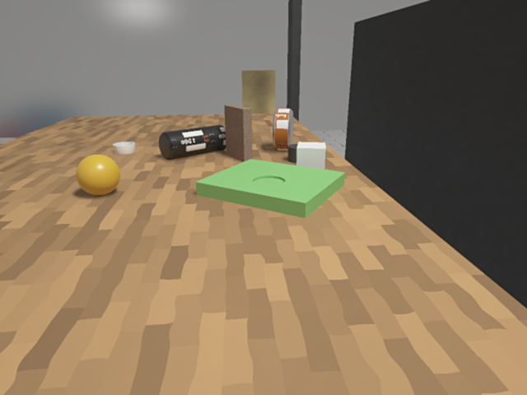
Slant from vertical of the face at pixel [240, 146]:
0 degrees
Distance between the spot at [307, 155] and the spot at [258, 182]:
117 millimetres
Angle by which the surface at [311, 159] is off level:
90 degrees
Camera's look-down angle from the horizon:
20 degrees
